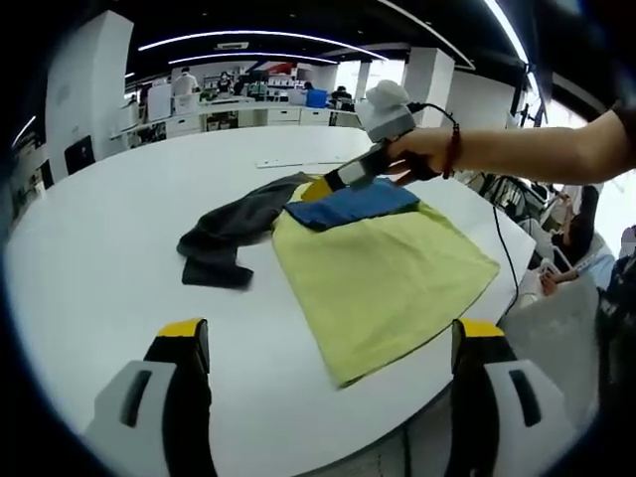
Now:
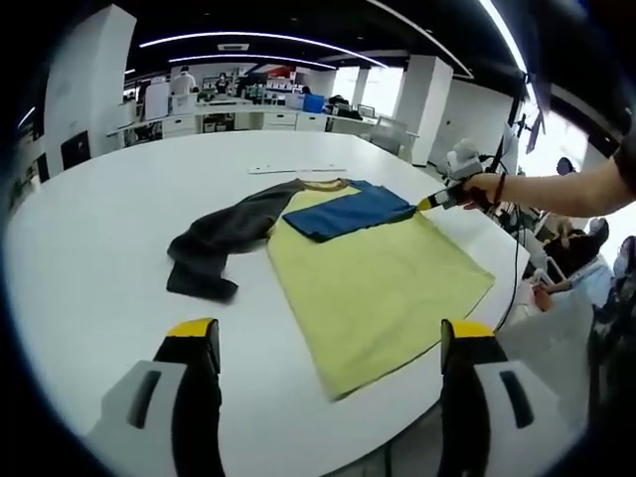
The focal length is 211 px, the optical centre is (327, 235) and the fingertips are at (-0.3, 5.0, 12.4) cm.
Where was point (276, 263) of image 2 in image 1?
[280, 254]
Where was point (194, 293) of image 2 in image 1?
[211, 284]
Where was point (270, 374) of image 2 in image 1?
[278, 361]
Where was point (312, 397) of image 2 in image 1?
[318, 385]
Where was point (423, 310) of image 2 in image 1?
[429, 298]
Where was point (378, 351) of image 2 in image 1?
[384, 338]
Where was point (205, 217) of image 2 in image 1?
[212, 211]
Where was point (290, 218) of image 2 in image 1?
[292, 209]
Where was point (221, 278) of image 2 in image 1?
[237, 267]
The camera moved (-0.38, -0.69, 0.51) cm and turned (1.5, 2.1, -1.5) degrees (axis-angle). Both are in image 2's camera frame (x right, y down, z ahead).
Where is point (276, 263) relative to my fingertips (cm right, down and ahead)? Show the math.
In image 1: (280, 254)
Lens distortion: small
With the camera's turn undone = (280, 254) rotated by (-1.5, -2.1, 1.5) degrees = (271, 258)
Disparity in x = 271 - 276 = -5 px, too small to triangulate
Estimated depth ≈ 28.1 cm
Right of the camera ≈ -6.9 cm
Down from the camera ≈ 3.9 cm
Offset = (right, down, depth) - fingertips = (-6.9, 3.9, 28.1) - (-0.3, 5.0, 12.4) = (-6.6, -1.1, 15.7) cm
Would closing now pinch that exact spot? no
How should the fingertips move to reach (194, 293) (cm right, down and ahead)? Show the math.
In image 1: (211, 284)
Lens distortion: too large to triangulate
Estimated depth ≈ 21.1 cm
Right of the camera ≈ -16.0 cm
Down from the camera ≈ 7.0 cm
Offset = (right, down, depth) - fingertips = (-16.0, 7.0, 21.1) - (-0.3, 5.0, 12.4) = (-15.7, 2.0, 8.7) cm
Would closing now pinch that exact spot? no
